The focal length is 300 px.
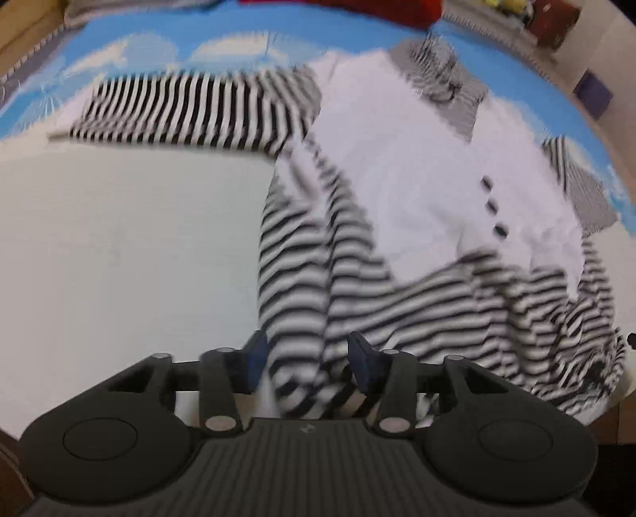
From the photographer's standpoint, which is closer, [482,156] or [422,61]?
[482,156]

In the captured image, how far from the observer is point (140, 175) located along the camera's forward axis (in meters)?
0.279

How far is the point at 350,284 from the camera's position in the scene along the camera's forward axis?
0.242 m

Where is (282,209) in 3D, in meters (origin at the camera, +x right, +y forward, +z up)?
(-0.026, 0.269, 0.053)

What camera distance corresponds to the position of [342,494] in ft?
0.133

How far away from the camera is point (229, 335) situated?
9.12 inches

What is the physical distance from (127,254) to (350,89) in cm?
37.9

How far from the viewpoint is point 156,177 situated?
0.922ft

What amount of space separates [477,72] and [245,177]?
2.501 feet

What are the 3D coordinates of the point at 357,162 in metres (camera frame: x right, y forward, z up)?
(0.053, 0.319, 0.118)

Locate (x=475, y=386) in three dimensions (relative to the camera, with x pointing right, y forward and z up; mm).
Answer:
(52, 78, -38)

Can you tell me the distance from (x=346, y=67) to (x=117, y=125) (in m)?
0.375

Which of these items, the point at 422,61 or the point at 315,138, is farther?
the point at 422,61

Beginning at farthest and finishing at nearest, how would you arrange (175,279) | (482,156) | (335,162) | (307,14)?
1. (307,14)
2. (482,156)
3. (335,162)
4. (175,279)

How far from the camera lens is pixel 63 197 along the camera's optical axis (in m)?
0.250

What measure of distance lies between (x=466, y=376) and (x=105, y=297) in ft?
0.899

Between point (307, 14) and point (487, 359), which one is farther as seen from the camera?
point (307, 14)

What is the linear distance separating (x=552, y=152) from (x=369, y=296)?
54.6 centimetres

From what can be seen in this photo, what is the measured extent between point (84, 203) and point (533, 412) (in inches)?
15.09

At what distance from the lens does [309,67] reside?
389mm

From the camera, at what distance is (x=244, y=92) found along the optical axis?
1.123 ft

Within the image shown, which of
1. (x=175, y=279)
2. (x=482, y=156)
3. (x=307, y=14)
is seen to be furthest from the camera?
(x=307, y=14)

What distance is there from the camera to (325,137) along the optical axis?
321mm
